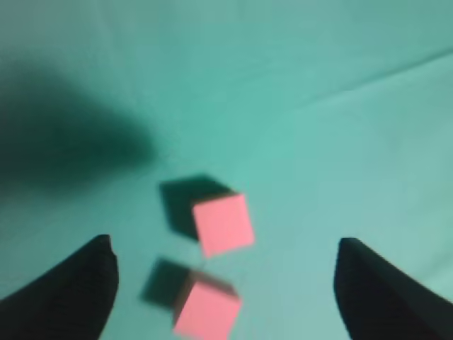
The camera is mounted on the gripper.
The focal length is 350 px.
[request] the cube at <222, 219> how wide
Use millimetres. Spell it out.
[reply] Twenty-nine millimetres.
